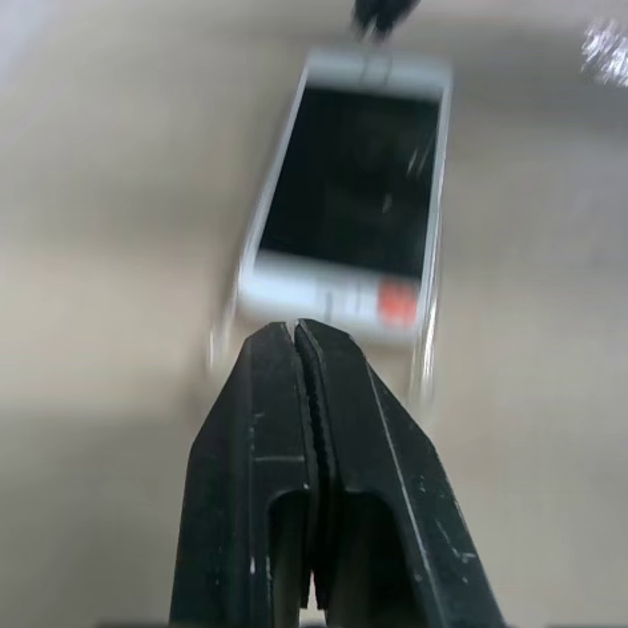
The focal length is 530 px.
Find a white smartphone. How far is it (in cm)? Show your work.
Location: (342, 238)
Edges: (268, 175), (439, 206)
Size in pixels = sqrt((439 - 268)^2 + (206 - 175)^2) = 174 px
Physical size: about 5.6 cm
Distance from the camera = focal length * physical size / size in pixels = 530 * 5.6 / 174 = 17.1 cm
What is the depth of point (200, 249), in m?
0.167
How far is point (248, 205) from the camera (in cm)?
17.7
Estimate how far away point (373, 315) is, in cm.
14.6
